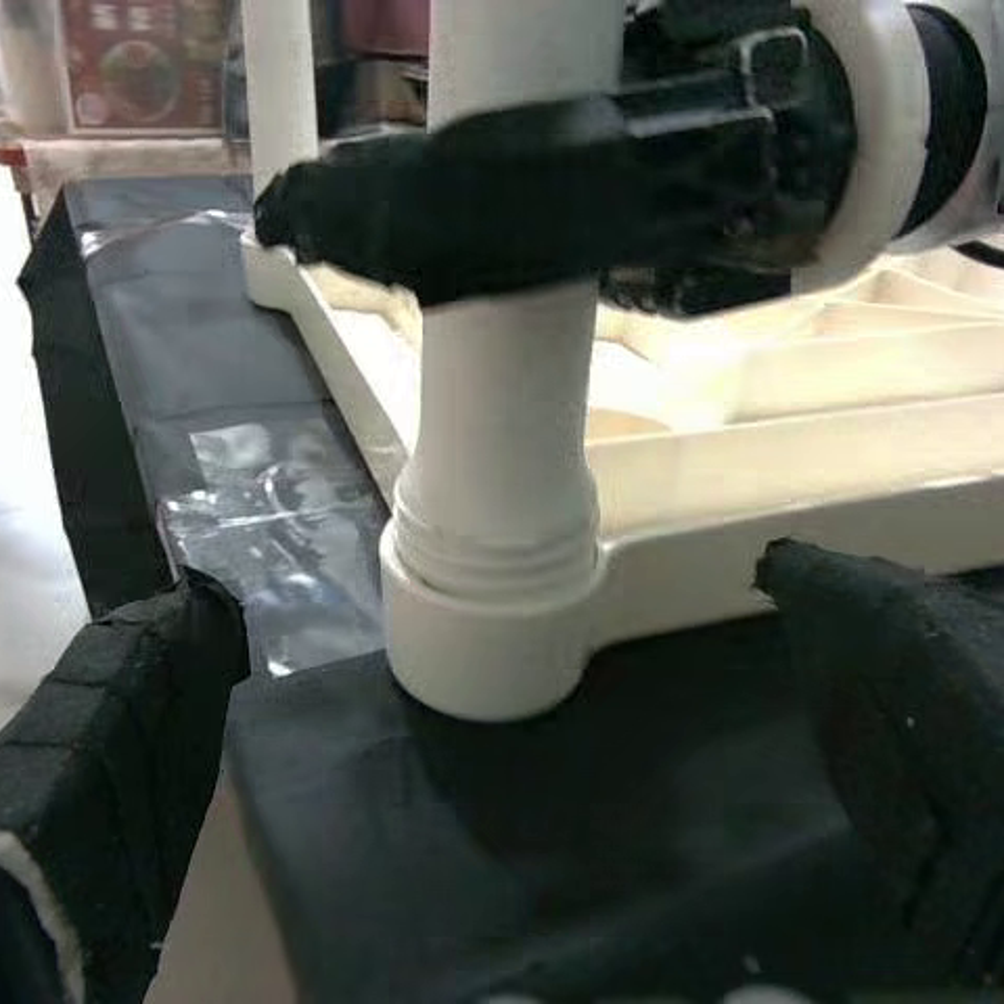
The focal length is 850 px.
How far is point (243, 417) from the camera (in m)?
0.349
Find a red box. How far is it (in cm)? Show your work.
Position in the image: (143, 57)
Opposite edges: (65, 66), (220, 66)
Size in pixels = 220 - 65 = 155 px
Physical size: about 17.9 cm
Depth = focal length * physical size / size in pixels = 850 * 17.9 / 155 = 98.2 cm
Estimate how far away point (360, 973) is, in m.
0.156
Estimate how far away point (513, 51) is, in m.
0.139
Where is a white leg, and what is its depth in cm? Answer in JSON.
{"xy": [490, 563], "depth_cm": 18.9}
